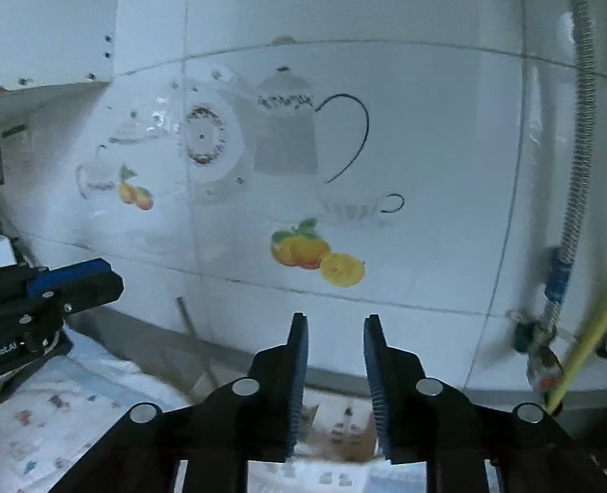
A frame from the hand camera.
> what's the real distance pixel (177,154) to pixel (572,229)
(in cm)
around 39.2 centimeters
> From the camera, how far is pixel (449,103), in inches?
around 9.5 inches
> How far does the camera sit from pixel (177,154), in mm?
around 347 millimeters
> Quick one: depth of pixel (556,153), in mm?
around 222 millimeters
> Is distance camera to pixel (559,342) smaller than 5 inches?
no
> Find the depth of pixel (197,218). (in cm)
around 36.9 centimeters
